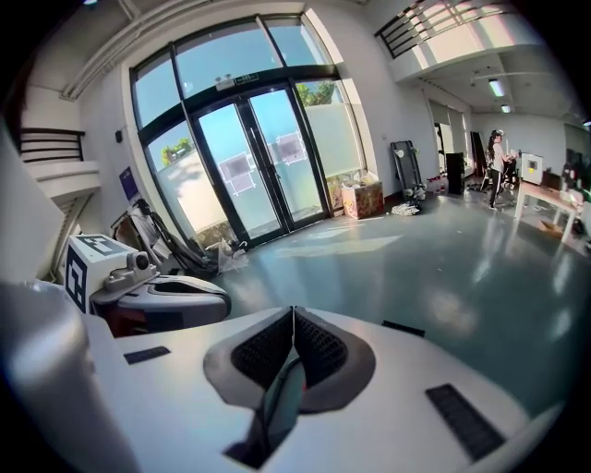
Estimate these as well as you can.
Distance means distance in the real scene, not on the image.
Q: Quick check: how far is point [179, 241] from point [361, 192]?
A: About 2.79 m.
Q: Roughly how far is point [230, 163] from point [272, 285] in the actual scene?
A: Straight line: 1.84 m.
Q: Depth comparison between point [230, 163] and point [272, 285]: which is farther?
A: Point [230, 163] is further.
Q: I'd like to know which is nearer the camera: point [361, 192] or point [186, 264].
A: Pretty sure it's point [186, 264].
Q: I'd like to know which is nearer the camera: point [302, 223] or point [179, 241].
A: Point [179, 241] is closer to the camera.
